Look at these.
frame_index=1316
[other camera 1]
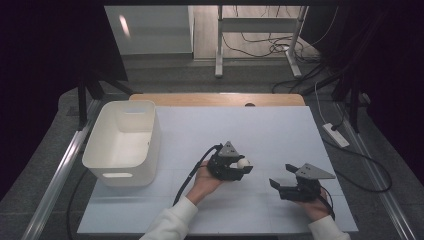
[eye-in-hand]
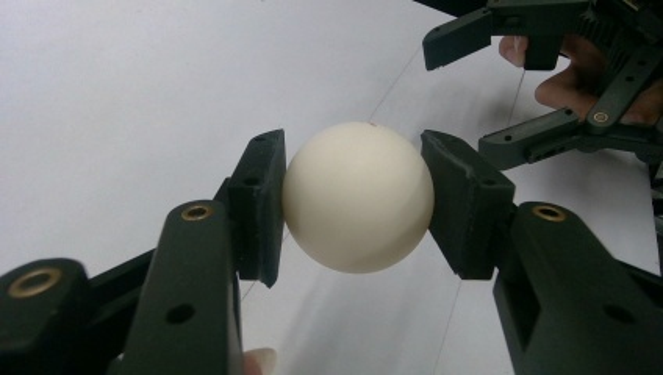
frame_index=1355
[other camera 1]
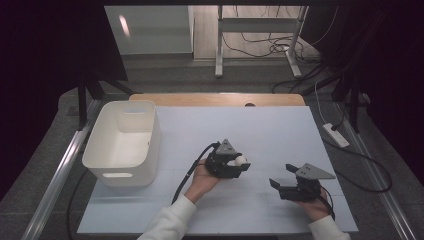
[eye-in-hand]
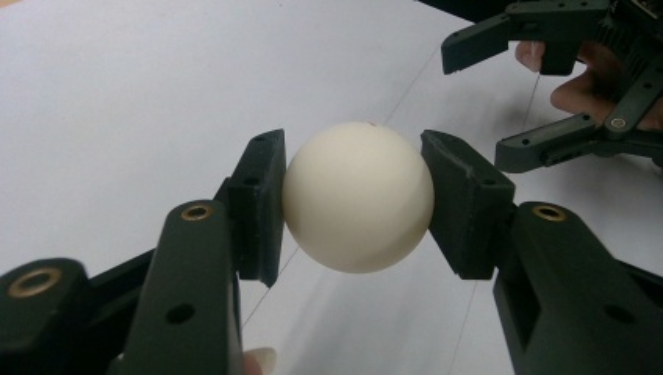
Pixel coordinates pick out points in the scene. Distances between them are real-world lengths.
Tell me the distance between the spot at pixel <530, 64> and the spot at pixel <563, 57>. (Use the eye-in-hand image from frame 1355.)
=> ~0.7 inches.
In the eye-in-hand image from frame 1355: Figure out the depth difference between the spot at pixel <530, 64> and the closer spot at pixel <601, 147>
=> ~2.5 inches.
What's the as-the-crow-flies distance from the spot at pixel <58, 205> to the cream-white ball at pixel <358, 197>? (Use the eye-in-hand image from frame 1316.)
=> ~7.0 inches.
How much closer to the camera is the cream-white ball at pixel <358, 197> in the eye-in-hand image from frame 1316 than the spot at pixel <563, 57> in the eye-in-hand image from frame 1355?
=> 5.4 inches.
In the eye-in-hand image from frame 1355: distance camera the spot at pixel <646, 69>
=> ~6.3 inches.
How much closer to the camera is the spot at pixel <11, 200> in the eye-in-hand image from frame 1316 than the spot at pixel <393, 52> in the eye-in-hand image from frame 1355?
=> 5.4 inches.
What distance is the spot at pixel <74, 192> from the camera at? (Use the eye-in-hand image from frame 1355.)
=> ~7.1 inches.
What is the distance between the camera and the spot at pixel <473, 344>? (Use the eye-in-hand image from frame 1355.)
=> ~6.5 inches.
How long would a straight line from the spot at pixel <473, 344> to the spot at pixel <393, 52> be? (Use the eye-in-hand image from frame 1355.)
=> ~9.7 inches.
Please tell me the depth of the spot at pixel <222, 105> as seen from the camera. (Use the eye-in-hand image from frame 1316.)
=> ~9.1 inches.
